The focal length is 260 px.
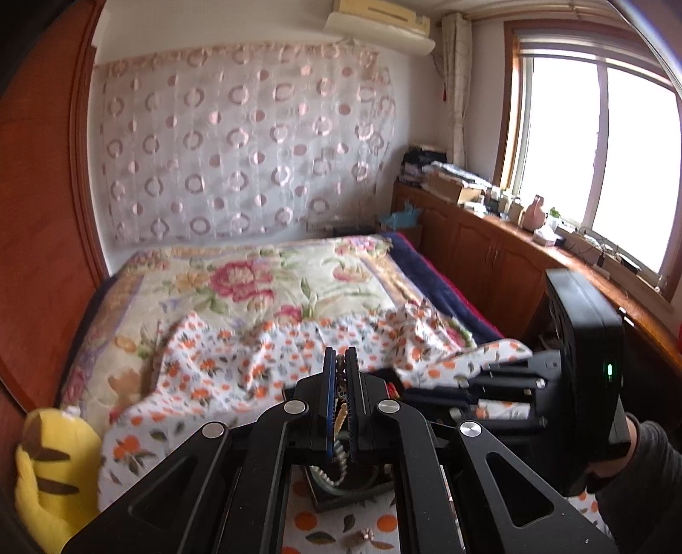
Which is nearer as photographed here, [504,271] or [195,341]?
[195,341]

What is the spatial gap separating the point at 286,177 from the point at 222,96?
0.81 meters

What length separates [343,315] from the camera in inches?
34.40

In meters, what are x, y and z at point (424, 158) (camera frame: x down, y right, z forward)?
(-1.039, 0.663, 1.812)

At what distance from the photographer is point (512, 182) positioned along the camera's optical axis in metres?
1.56

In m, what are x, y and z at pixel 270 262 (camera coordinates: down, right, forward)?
(-0.122, -0.308, 1.128)

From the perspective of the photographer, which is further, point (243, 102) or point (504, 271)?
point (243, 102)

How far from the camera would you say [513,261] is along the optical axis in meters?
1.21

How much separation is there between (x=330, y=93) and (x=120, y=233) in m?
1.91

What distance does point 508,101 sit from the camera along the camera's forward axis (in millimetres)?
1227

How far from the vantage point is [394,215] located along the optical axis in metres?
1.79

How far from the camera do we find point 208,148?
1.46m

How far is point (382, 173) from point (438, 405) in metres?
2.17

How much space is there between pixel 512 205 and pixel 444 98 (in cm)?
114.5

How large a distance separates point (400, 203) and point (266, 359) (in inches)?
72.01

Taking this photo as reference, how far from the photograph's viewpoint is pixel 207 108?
1.29 metres

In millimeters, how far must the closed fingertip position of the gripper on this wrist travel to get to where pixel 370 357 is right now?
606

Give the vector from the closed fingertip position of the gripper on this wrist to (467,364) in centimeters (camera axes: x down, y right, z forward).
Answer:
(8.1, 19.9, 23.4)

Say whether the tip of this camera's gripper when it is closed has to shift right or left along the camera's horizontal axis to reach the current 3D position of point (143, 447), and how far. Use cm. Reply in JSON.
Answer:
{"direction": "left", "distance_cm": 23.0}

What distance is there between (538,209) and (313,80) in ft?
5.68

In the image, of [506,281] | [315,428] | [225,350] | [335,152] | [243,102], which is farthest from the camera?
[335,152]

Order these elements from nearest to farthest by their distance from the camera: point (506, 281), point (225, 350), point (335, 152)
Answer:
point (225, 350) < point (506, 281) < point (335, 152)

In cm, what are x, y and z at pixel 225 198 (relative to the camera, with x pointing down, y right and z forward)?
(-66.9, -84.0, 170.5)

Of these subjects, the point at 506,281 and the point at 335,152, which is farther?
the point at 335,152

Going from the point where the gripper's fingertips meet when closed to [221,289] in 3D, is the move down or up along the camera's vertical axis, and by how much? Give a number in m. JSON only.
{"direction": "up", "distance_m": 0.039}

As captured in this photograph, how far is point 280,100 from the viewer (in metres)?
1.45

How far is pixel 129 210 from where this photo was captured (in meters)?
1.41
